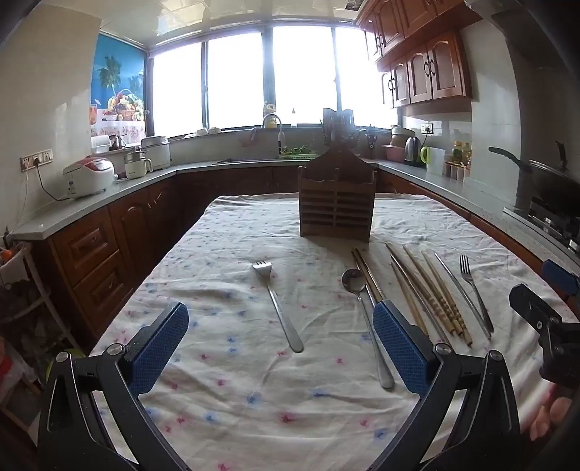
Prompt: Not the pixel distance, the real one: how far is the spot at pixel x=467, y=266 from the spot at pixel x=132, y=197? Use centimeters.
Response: Approximately 134.9 centimeters.

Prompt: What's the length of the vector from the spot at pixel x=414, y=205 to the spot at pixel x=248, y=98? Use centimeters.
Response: I'd say 190.4 centimeters.

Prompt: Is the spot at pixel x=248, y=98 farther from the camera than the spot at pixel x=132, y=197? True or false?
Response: True

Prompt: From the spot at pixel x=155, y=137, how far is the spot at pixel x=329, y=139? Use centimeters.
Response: Around 144.4 centimeters, point to point.

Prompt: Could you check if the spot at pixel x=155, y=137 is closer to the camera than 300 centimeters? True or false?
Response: True

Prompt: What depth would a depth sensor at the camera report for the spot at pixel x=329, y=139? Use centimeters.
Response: 164.8 centimeters or so.

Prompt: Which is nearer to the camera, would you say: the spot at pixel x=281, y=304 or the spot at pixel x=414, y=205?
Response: The spot at pixel x=281, y=304.

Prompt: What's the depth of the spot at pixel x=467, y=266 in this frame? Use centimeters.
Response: Close to 28.8 centimeters.

